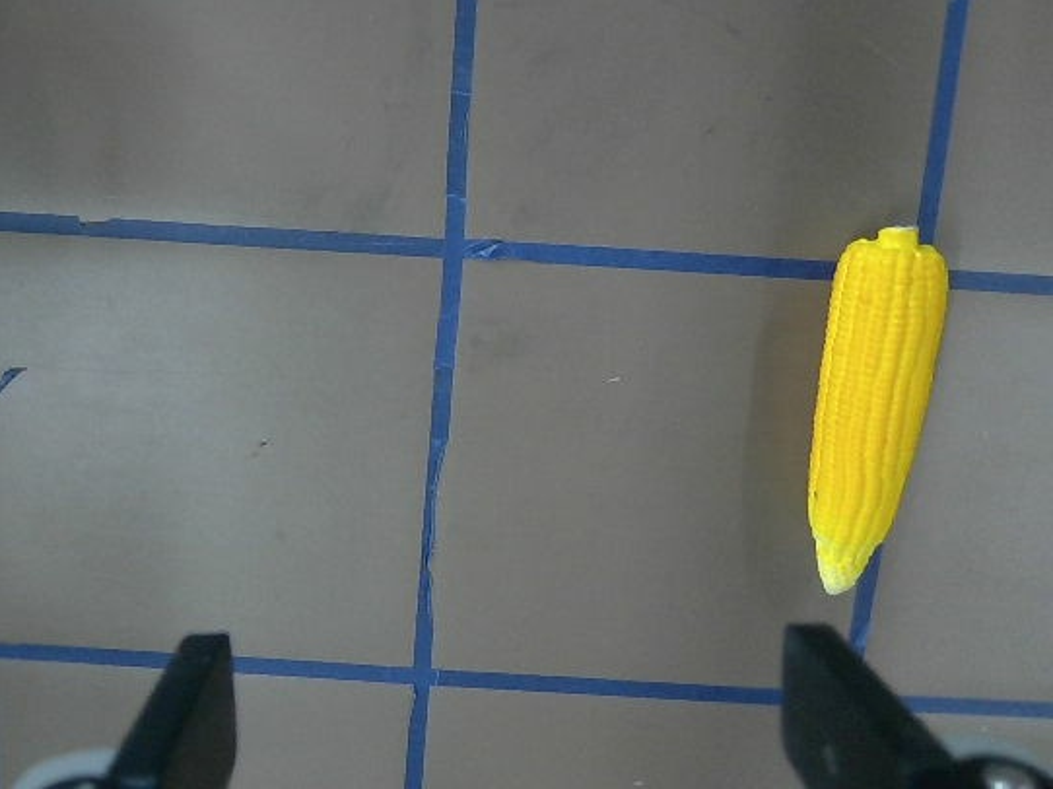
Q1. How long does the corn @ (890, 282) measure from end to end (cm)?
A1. approx. 18.3 centimeters

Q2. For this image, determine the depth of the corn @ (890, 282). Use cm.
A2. approx. 41.4 centimeters

